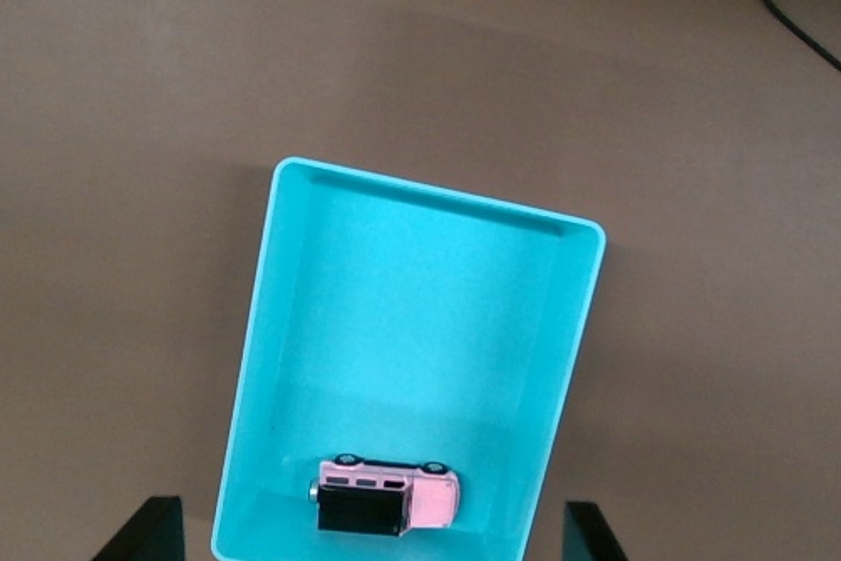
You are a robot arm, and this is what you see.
jeep in view:
Yes
bin pixel:
<258, 379>
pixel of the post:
No post in view
